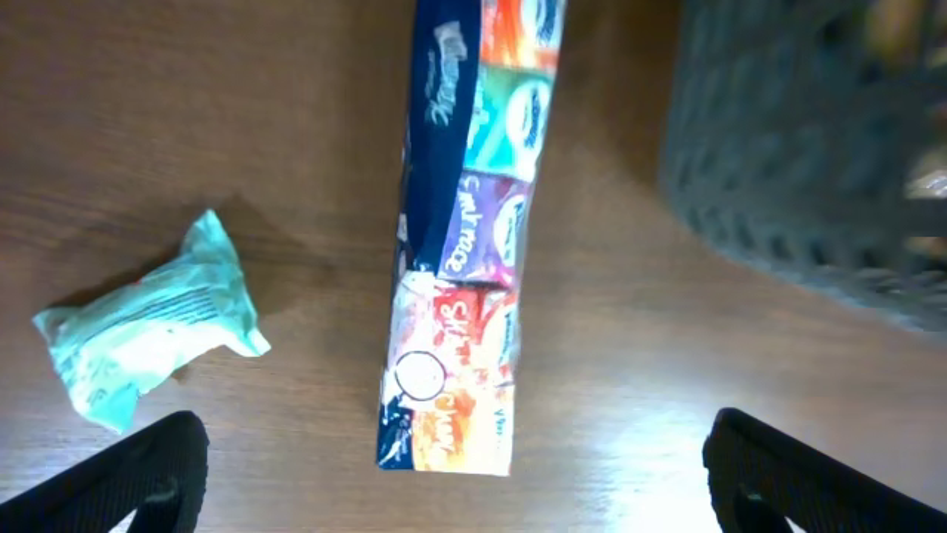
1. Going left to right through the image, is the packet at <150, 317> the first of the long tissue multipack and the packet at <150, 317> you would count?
Yes.
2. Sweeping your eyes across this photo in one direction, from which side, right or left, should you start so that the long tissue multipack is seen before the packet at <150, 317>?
Right.
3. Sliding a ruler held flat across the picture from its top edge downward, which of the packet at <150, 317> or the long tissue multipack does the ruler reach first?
The long tissue multipack.
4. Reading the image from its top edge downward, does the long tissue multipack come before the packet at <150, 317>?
Yes.
